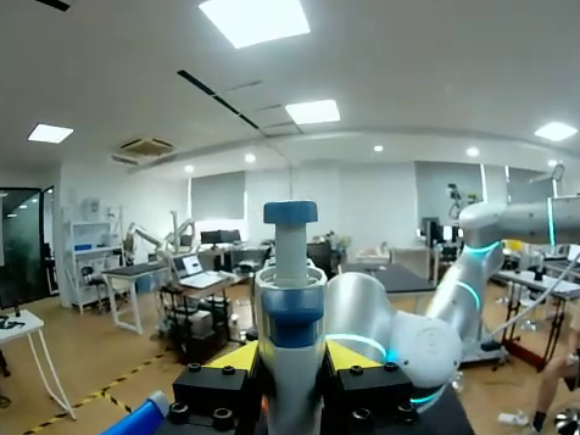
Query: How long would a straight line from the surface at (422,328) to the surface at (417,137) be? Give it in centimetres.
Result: 392 cm
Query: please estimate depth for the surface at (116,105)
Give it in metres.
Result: 2.15 m
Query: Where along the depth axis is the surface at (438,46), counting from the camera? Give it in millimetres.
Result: 1482 mm
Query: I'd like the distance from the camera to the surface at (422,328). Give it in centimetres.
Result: 28 cm
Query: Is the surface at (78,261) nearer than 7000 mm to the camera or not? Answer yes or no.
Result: Yes
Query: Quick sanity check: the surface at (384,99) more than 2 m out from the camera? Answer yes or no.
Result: Yes
